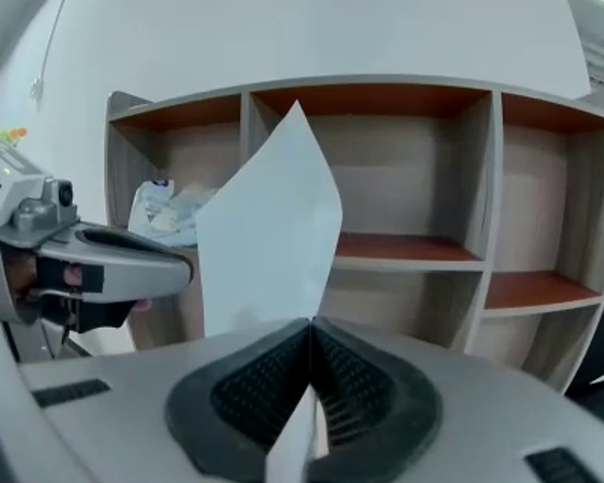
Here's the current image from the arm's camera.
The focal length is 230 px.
Question: In this picture, how far from the camera is the shelf at (440,251)?
Answer: Approx. 282mm.

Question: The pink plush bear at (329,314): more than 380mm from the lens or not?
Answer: Not in the image.

